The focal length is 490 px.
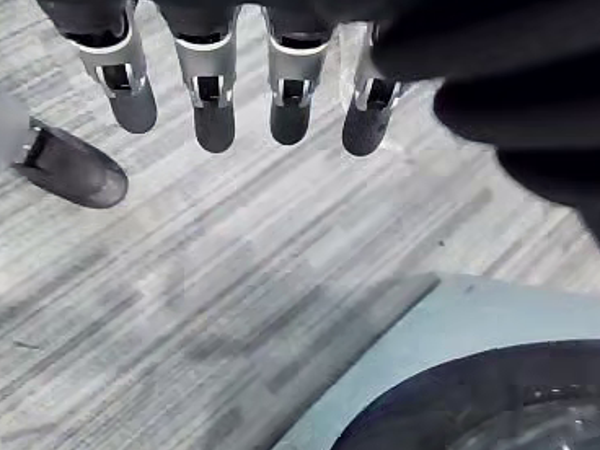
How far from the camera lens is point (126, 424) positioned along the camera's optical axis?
0.62 m

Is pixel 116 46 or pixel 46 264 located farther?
pixel 46 264

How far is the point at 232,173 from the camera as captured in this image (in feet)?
2.15

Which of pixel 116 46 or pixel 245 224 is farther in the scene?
pixel 245 224

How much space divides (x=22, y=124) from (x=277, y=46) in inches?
16.13

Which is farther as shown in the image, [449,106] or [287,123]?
[287,123]

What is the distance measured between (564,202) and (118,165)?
57.2cm

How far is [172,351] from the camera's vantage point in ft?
2.10

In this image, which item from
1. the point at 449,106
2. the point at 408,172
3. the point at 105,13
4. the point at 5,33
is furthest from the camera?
the point at 408,172

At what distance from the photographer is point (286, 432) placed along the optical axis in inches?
28.42

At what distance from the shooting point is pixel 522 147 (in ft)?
0.23

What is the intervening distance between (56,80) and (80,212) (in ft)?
0.50

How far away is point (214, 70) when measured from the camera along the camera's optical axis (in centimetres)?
14.3

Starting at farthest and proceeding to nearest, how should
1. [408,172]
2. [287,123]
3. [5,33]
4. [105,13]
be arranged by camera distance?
[408,172] > [5,33] > [287,123] > [105,13]

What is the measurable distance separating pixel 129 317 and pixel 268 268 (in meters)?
0.19

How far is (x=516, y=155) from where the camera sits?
7.5 centimetres

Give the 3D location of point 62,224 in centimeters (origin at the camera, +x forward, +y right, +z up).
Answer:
(57.2, -27.4, 0.2)

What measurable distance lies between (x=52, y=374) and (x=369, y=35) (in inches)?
24.28

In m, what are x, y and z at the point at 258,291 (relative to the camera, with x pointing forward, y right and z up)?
(0.687, -0.058, -0.090)

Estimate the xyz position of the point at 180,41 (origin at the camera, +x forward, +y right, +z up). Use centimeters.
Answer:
(12.3, -3.1, 4.7)

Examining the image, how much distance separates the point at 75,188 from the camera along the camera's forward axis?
0.53 metres

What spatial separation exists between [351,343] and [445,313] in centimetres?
15.0

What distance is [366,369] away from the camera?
0.71 metres
